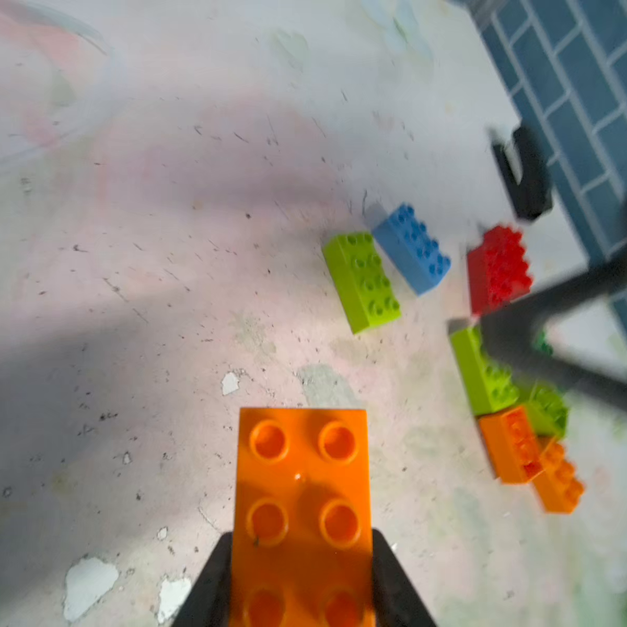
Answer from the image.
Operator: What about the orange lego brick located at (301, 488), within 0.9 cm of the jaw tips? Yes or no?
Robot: No
